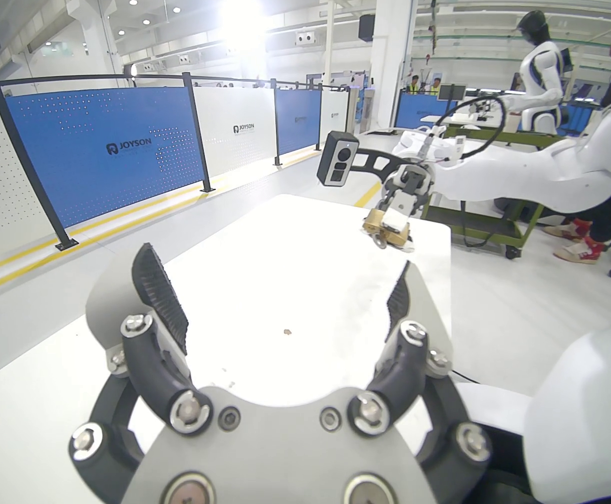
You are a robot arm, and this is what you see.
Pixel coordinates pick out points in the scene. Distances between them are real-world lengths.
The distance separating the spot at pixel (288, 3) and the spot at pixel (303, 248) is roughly 622.6 cm.
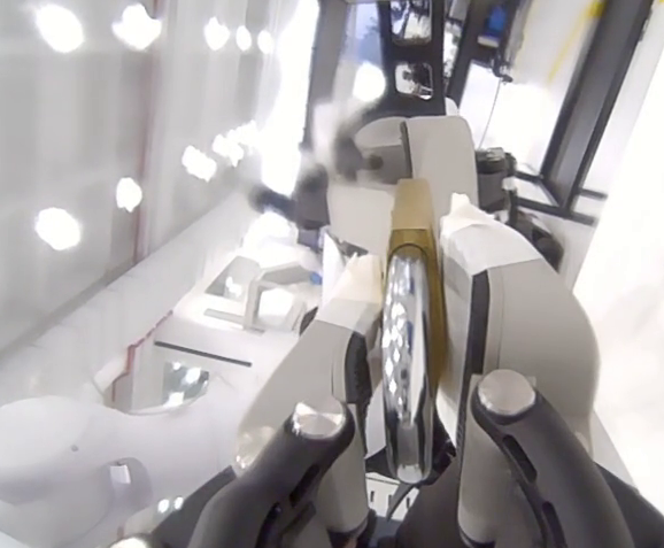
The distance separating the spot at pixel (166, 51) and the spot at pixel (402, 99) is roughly 555.1 cm.
